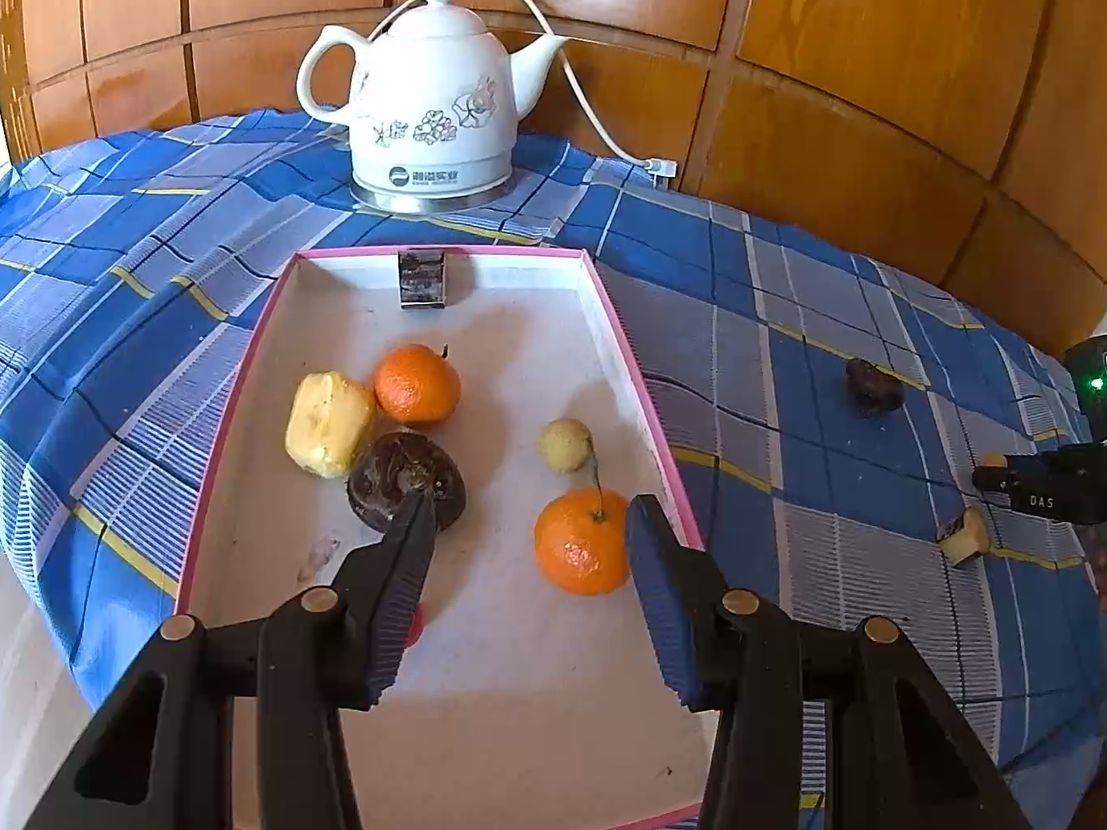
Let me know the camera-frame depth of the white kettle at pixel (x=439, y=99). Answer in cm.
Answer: Maybe 33.0 cm.
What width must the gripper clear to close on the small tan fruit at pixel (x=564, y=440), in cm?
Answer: Around 2.3 cm, I'd say.
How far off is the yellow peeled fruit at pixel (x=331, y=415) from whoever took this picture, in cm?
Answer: Around 19.6 cm.
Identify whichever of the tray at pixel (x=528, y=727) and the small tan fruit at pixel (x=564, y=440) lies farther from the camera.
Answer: I think the small tan fruit.
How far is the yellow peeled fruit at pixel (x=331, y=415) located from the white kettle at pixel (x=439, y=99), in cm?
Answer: Around 26.4 cm.
